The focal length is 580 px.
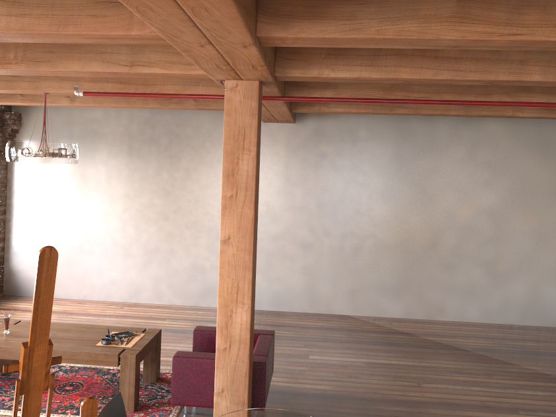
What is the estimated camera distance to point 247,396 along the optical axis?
16.6 feet

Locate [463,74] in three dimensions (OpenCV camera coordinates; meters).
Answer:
(1.52, -1.10, 4.74)

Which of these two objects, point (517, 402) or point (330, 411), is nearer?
point (330, 411)

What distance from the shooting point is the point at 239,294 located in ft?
16.4

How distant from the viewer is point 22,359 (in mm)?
1492

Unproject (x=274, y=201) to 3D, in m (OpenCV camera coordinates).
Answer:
(-0.07, -0.12, 9.62)

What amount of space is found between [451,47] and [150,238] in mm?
7183

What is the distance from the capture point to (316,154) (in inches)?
375

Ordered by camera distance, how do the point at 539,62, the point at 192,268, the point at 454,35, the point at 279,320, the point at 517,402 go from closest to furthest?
the point at 454,35
the point at 539,62
the point at 517,402
the point at 279,320
the point at 192,268

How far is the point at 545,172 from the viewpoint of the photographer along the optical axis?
929 cm

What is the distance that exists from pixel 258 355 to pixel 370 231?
4437 mm

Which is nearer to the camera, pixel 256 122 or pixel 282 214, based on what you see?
pixel 256 122

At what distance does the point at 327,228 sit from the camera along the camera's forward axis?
9586 millimetres

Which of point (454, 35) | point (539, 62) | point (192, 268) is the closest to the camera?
point (454, 35)

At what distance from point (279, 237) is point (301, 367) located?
9.61 feet

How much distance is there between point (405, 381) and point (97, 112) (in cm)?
643

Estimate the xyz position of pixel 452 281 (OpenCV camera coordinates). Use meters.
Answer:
(2.78, 1.16, 9.51)

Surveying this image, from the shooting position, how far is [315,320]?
9.25 metres

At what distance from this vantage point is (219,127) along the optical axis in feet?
31.5

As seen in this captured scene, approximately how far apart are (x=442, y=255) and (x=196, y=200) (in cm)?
410

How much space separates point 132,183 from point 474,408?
624cm

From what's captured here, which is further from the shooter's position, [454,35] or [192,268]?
[192,268]

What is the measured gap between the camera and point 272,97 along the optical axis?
18.7 ft
